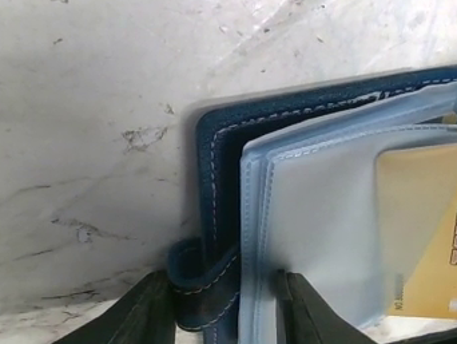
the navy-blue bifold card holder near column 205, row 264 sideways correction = left: 0.005 meters
